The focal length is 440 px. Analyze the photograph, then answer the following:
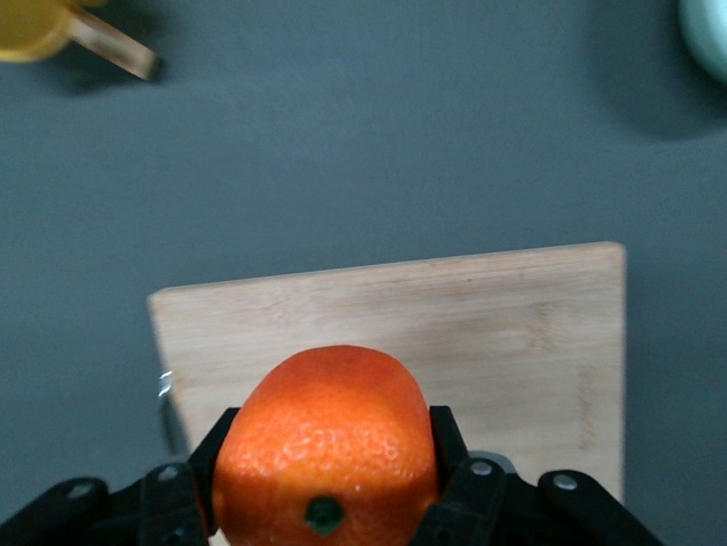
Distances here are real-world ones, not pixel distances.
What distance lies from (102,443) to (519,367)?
0.335 m

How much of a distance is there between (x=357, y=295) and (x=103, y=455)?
0.831 feet

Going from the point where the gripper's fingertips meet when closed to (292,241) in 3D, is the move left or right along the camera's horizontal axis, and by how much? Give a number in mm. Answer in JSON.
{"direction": "left", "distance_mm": 43}

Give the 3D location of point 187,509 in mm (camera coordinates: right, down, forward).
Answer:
(-38, 49, 92)

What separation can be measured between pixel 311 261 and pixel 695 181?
0.881ft

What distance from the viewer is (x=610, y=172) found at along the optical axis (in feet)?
0.972

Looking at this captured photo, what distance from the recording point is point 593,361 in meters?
0.312

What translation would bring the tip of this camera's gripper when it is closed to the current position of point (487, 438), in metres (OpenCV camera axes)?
(0.101, 0.058, 0.164)

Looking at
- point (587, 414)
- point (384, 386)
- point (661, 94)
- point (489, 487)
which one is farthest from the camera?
point (587, 414)

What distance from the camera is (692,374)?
325 millimetres

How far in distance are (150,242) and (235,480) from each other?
0.251 meters

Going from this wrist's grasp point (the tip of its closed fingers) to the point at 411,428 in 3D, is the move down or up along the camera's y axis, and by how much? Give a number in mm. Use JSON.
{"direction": "up", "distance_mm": 19}

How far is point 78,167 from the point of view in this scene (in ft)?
1.012

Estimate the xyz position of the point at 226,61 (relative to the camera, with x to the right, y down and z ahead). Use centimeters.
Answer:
(-9.3, -14.3, 29.0)

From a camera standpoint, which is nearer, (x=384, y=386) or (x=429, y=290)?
(x=384, y=386)

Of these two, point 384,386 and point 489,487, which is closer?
point 489,487

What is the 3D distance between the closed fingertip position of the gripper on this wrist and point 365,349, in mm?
38

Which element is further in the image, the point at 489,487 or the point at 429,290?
the point at 429,290

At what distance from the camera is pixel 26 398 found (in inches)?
13.77

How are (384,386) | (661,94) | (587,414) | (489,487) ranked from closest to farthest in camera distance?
(489,487) < (384,386) < (661,94) < (587,414)

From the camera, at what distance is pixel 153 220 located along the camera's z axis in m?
0.315

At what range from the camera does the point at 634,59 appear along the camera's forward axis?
28.0cm

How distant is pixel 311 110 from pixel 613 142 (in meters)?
0.203

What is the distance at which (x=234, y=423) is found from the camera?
12.8 cm

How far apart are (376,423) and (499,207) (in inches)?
8.77

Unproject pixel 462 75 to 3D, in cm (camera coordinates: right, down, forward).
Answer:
(6.3, -13.2, 28.7)

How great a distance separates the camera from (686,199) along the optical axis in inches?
11.74
